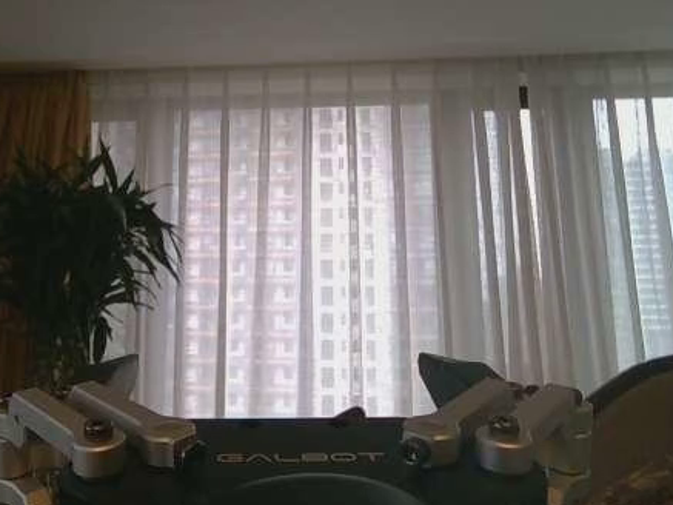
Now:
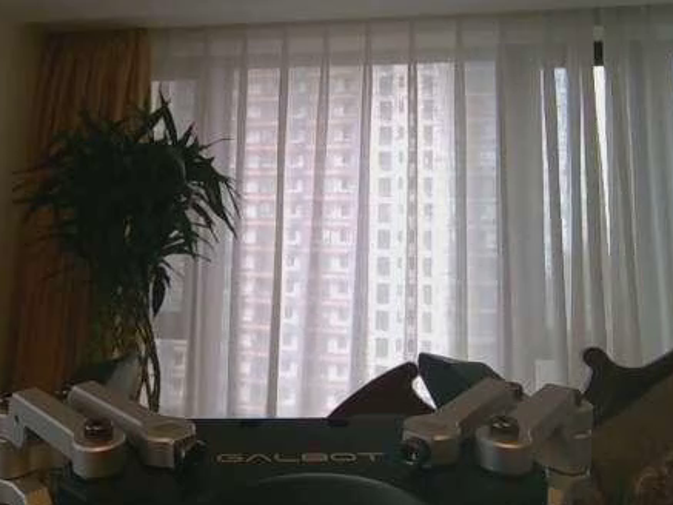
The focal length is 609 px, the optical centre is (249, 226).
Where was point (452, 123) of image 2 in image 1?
[389, 161]
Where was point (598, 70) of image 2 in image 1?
[524, 112]
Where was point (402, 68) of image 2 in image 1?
[341, 108]
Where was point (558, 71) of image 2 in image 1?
[487, 114]
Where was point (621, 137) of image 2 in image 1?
[547, 177]
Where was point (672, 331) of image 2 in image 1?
[602, 363]
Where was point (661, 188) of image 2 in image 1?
[586, 225]
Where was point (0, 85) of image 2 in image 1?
out of view
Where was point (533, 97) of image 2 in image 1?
[465, 139]
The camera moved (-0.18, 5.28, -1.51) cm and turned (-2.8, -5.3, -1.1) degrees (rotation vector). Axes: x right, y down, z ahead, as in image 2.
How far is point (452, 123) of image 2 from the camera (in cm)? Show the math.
In image 1: (389, 161)
Lens distortion: small
With the camera's turn undone = (389, 161) rotated by (2.8, 5.3, 1.1) degrees = (452, 132)
Shift in y = 132 - 123 = 9 px, too small to triangulate
Estimated depth ≈ 259.7 cm
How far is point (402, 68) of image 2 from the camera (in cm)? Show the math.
In image 1: (341, 108)
Lens distortion: small
With the camera's turn undone = (341, 108) rotated by (2.8, 5.3, 1.1) degrees = (404, 77)
Shift in y = 77 - 68 = 9 px, too small to triangulate
Estimated depth ≈ 267.0 cm
